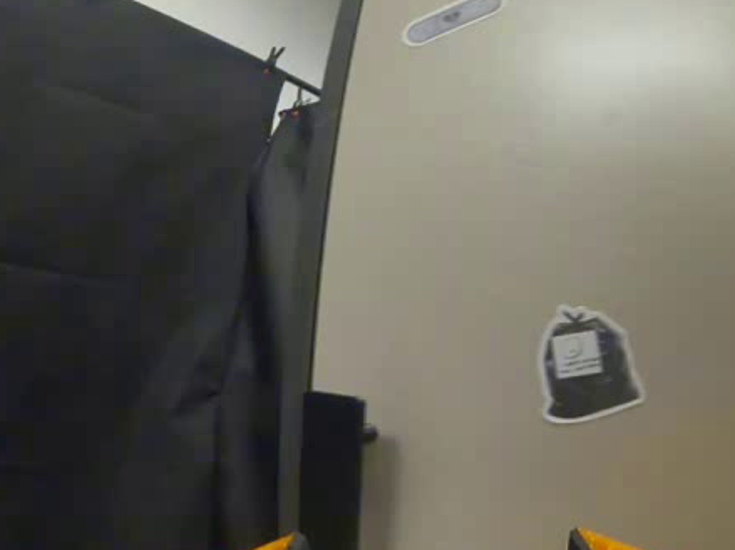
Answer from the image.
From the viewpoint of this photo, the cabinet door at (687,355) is 0.178 meters away.
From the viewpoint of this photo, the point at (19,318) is 0.695 meters away.
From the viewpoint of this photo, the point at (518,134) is 0.236 meters away.
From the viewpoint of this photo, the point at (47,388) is 0.706 meters away.
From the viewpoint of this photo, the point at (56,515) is 0.658 meters away.
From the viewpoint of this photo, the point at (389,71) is 0.284 meters away.
